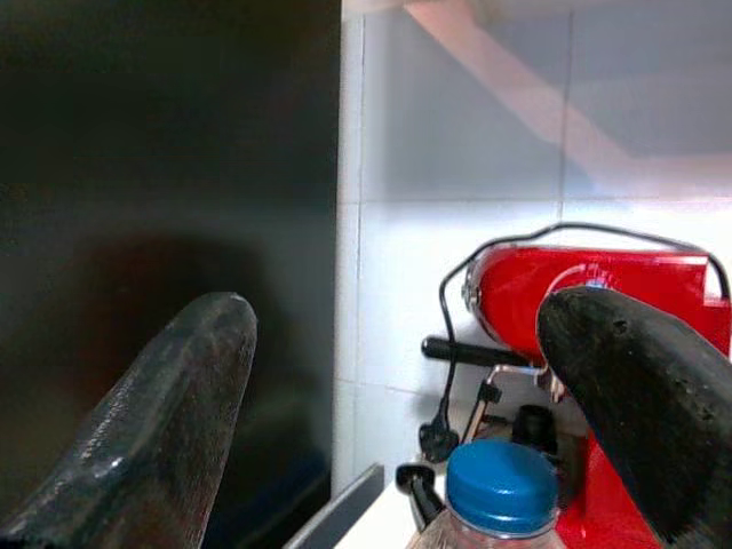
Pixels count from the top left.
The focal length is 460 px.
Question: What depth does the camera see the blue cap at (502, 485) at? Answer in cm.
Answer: About 12.6 cm

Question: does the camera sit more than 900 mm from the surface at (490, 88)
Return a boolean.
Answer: False

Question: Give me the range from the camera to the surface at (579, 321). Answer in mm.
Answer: About 86 mm

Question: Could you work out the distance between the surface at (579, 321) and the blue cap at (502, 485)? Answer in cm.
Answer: About 6.3 cm

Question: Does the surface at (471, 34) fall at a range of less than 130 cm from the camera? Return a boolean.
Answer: True

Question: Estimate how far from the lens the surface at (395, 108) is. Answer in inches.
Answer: About 27.2 in

